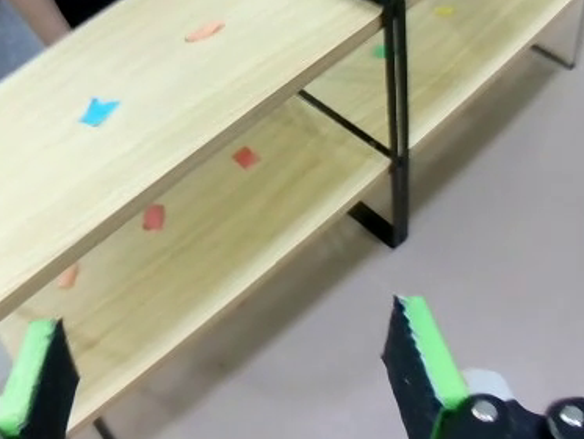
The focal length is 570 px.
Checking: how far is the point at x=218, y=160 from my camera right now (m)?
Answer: 0.565 m.
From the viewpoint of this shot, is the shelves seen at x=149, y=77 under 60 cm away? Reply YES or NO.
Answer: YES
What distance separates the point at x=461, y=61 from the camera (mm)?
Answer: 593 mm from the camera.
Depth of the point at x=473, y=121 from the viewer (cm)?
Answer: It's about 74.6 cm away.
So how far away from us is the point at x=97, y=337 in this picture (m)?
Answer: I'd say 0.479 m.
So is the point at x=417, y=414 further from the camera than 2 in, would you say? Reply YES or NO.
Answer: YES
